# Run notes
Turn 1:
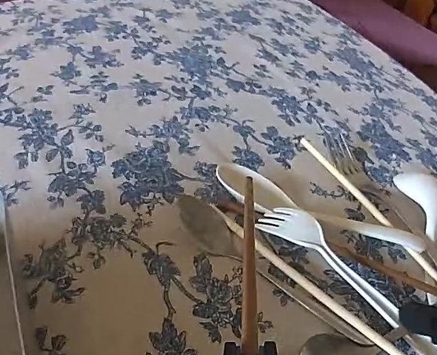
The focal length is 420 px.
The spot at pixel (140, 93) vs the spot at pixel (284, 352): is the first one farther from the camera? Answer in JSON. {"value": true}
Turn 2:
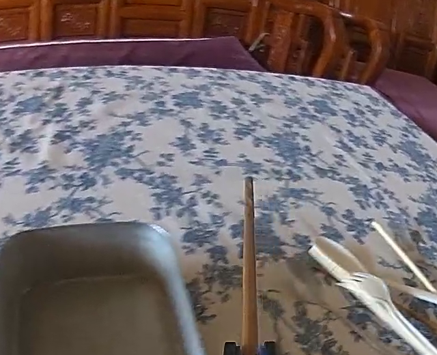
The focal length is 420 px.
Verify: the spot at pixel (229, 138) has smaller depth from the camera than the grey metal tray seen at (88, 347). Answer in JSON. {"value": false}
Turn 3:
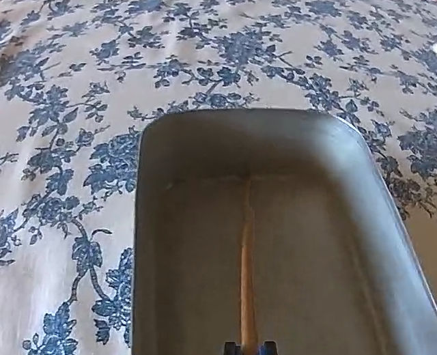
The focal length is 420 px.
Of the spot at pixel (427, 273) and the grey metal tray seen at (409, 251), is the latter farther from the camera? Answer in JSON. {"value": false}
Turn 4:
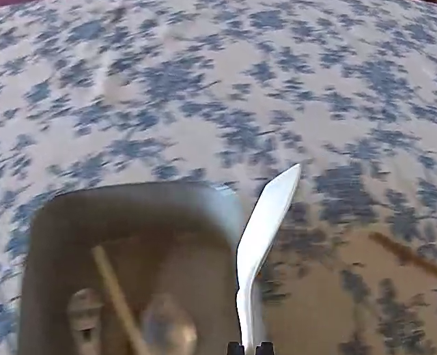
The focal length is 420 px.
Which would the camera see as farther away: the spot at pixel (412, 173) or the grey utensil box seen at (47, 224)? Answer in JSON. {"value": "spot at pixel (412, 173)"}
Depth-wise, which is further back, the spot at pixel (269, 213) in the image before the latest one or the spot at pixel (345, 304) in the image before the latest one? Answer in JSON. {"value": "spot at pixel (269, 213) in the image before the latest one"}
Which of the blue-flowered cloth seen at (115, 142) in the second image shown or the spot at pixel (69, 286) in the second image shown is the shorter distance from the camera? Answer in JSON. {"value": "spot at pixel (69, 286) in the second image shown"}
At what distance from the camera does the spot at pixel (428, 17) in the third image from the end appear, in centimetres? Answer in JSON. {"value_cm": 150.8}
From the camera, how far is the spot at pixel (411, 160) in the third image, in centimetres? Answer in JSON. {"value_cm": 30.1}
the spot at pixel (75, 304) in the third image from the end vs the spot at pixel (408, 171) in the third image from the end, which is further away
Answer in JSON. {"value": "spot at pixel (408, 171) in the third image from the end"}
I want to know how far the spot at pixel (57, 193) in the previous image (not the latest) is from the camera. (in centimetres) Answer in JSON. {"value_cm": 26.2}
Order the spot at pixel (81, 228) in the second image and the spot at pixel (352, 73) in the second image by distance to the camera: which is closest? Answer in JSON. {"value": "spot at pixel (81, 228) in the second image"}
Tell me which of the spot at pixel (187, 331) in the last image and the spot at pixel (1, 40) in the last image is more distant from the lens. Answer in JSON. {"value": "spot at pixel (1, 40) in the last image"}
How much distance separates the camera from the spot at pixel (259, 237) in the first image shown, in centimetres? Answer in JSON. {"value_cm": 26.7}
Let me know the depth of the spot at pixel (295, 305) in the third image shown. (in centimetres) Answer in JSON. {"value_cm": 20.8}
